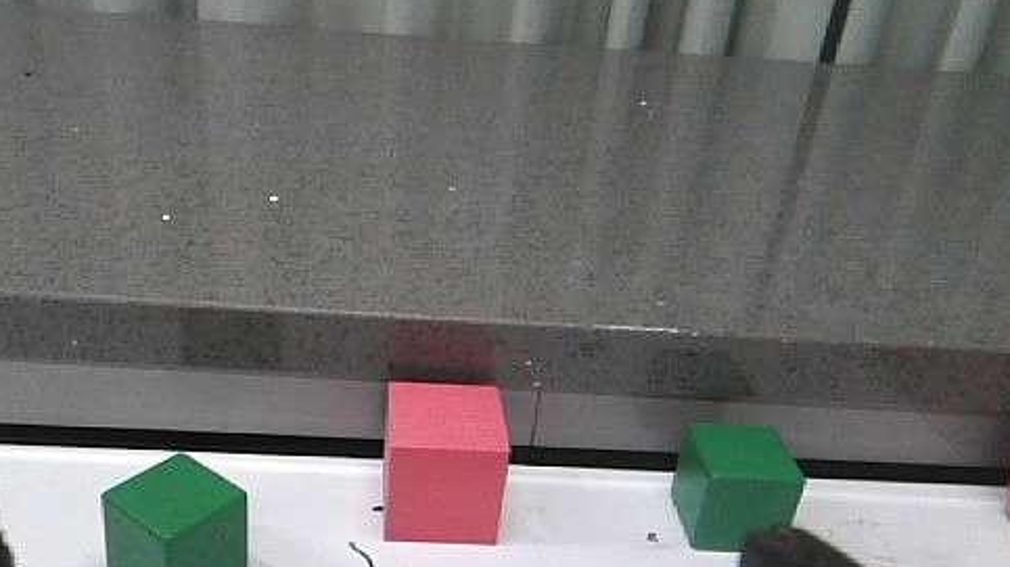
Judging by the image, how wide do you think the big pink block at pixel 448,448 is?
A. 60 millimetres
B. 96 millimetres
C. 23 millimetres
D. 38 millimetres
A.
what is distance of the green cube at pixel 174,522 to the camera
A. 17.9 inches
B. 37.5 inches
A.
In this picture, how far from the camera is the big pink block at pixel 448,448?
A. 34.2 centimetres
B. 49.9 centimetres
B.
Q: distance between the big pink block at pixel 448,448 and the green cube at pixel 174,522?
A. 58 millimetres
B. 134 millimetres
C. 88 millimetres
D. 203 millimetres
B.
